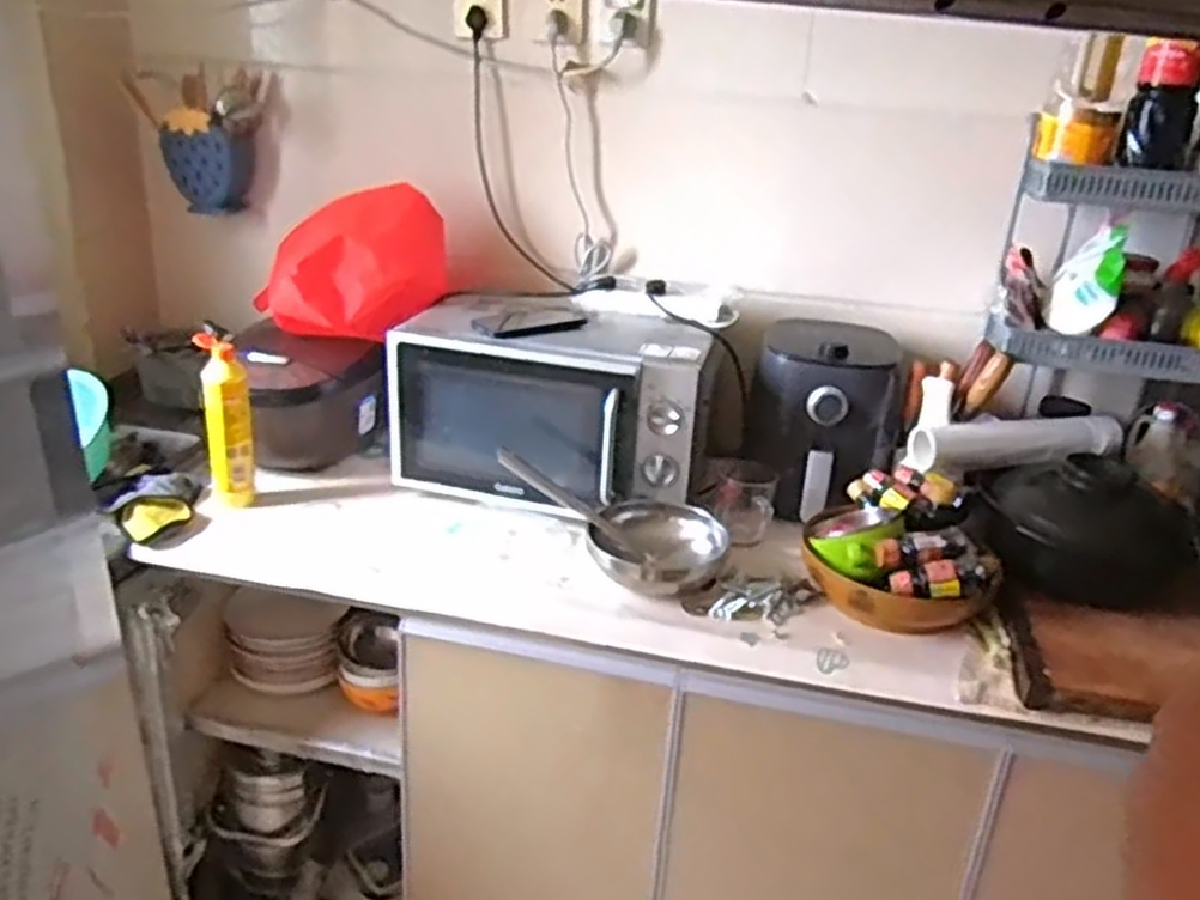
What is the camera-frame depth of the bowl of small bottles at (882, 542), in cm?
117.0
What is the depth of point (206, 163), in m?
1.512
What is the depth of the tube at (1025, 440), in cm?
124.2
